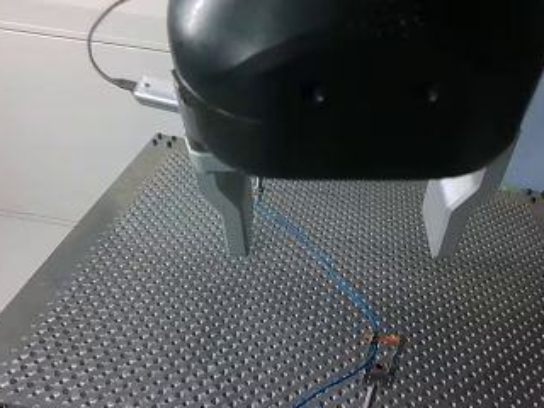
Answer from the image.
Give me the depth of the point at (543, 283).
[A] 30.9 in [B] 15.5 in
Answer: A
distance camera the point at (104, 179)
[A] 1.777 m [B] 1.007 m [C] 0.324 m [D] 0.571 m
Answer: A
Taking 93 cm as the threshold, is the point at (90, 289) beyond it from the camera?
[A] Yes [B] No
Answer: B
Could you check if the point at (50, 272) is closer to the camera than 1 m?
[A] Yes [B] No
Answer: A
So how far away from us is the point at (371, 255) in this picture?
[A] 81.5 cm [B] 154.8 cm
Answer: A
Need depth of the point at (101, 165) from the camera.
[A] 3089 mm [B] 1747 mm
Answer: B
